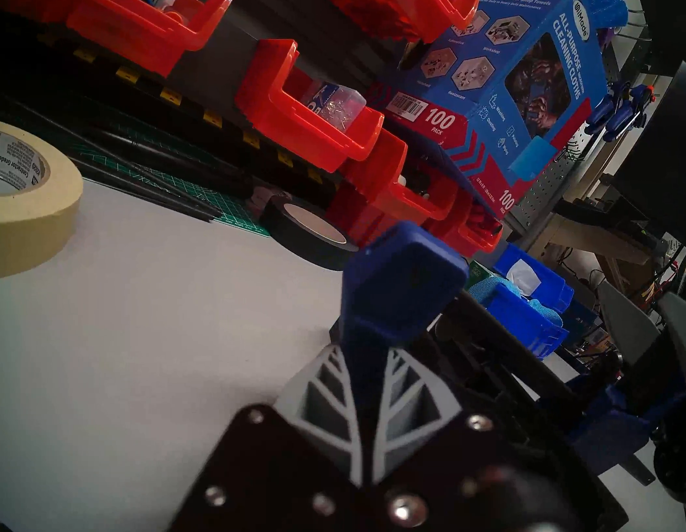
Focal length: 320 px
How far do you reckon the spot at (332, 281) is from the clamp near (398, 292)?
Roughly 20.9 centimetres.
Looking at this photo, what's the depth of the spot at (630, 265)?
Roughly 109.8 centimetres.
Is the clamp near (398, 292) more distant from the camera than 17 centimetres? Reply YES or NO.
NO.
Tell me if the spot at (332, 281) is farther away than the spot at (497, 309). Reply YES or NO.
NO.
